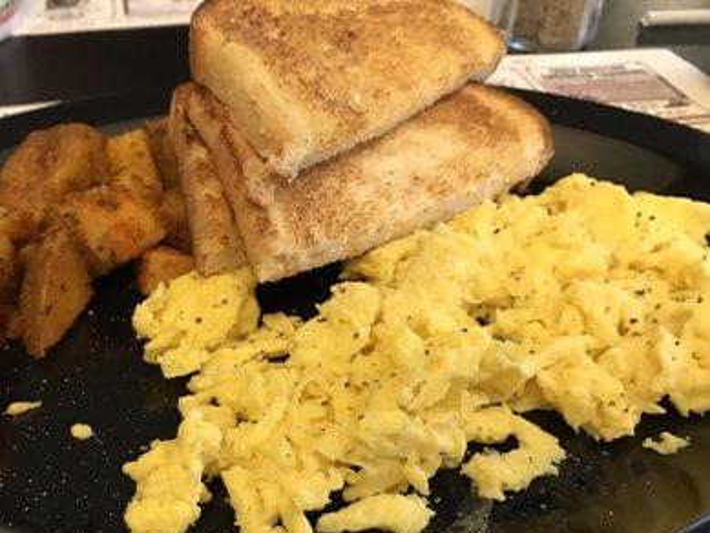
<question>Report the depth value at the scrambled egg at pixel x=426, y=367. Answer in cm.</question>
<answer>Around 33.6 cm</answer>
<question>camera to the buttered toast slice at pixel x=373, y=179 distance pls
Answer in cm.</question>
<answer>Around 40.5 cm</answer>
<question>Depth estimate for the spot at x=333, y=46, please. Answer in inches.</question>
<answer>Around 16.5 in</answer>
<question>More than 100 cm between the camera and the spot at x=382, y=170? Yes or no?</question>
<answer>No</answer>
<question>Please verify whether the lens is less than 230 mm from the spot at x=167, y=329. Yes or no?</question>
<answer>No</answer>
